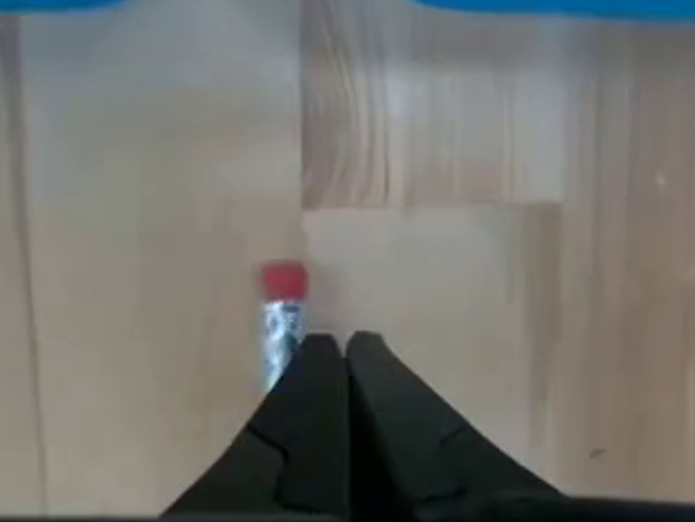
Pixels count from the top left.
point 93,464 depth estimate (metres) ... 0.12
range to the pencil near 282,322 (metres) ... 0.12
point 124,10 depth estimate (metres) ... 0.11
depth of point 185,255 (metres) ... 0.11
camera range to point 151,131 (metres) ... 0.11
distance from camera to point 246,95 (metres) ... 0.11
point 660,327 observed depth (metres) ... 0.13
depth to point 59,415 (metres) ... 0.11
